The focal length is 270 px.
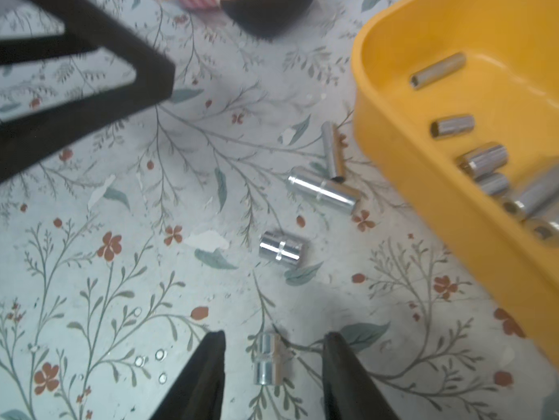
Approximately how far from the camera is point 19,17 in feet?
1.023

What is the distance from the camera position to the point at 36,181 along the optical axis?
8.69 inches

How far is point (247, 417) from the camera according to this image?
153 mm

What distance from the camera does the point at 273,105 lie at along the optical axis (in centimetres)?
23.5

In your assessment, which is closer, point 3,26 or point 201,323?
point 201,323

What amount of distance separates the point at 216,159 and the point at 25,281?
0.157 metres

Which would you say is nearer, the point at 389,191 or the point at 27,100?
the point at 389,191

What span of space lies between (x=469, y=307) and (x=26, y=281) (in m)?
0.293

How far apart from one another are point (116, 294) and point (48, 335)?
0.152 feet

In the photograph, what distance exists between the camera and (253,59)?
0.259m

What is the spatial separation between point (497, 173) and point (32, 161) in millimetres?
242

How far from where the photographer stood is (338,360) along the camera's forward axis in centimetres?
8.4

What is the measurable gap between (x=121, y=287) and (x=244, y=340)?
9.1 centimetres

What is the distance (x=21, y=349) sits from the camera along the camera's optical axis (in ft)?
0.566

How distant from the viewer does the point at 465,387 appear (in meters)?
0.153

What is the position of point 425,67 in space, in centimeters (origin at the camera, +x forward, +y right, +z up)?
(22.8, 12.3, 11.3)

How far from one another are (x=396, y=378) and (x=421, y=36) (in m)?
0.219

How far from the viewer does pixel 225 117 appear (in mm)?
234

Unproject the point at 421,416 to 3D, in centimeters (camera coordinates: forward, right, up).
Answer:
(15.0, 7.4, -10.0)

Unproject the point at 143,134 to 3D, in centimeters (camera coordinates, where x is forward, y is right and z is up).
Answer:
(23.3, -12.1, 6.3)

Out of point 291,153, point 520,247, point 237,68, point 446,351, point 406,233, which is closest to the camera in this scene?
point 520,247

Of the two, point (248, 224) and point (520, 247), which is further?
point (248, 224)

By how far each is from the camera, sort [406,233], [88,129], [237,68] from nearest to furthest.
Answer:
[88,129] → [406,233] → [237,68]
